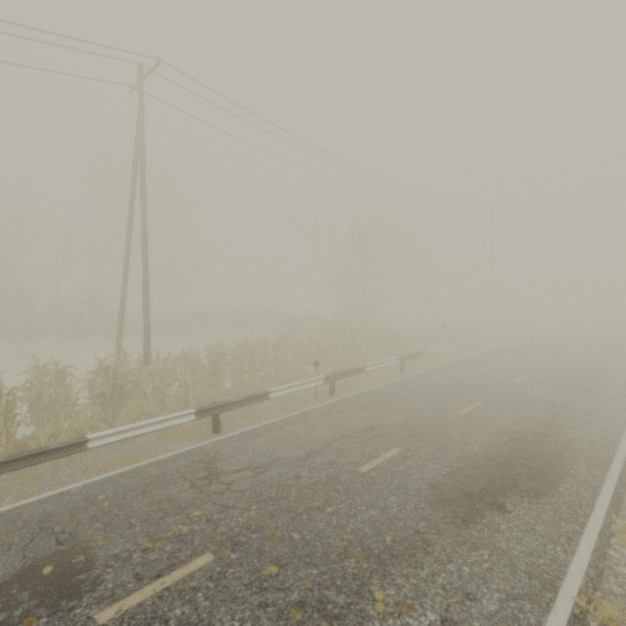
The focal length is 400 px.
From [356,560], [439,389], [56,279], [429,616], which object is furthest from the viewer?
[56,279]

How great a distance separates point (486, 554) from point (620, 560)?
6.79ft

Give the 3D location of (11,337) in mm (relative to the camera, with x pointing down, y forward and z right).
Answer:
(1602, 24663, -19441)

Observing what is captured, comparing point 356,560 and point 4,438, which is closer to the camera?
point 356,560

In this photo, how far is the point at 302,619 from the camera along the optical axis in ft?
15.0

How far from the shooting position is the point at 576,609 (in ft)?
16.8

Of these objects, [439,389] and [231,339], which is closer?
[439,389]

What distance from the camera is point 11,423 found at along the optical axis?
8.96m

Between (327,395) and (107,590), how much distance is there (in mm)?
10022

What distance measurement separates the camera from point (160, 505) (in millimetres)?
6700

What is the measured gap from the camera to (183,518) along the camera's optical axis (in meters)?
6.35

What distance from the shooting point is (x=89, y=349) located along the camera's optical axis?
24.3m

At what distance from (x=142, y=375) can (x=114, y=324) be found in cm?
1662

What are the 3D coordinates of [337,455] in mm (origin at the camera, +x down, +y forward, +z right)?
(3153, 8839, 509)

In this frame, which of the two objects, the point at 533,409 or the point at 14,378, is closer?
the point at 533,409

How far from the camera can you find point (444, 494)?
7.43 metres

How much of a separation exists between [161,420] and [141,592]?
4.54m

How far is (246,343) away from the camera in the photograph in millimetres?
18143

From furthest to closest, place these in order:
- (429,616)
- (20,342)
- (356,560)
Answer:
(20,342)
(356,560)
(429,616)

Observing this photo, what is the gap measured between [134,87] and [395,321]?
29781 mm

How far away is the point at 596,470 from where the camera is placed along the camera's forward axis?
880 centimetres
